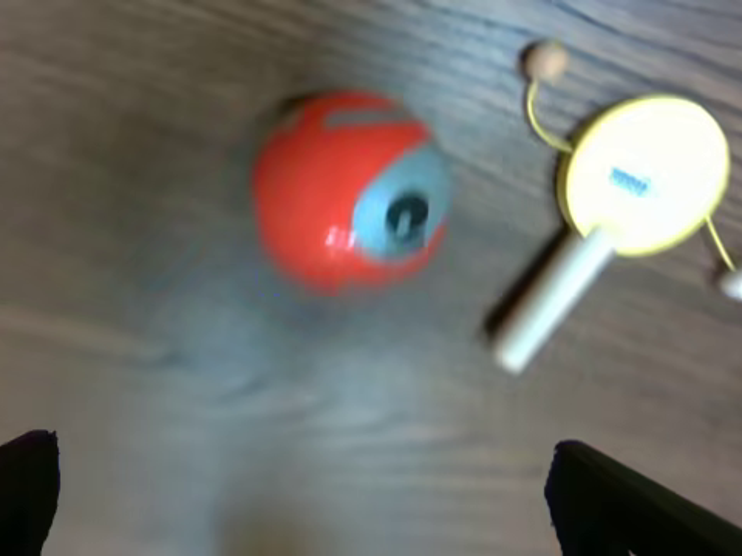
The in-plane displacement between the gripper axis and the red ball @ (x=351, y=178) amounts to 1.1 centimetres to the right and 4.0 centimetres up.
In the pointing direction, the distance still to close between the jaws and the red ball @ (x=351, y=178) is 5.0 centimetres.
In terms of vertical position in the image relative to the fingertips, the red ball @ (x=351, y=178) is further up.
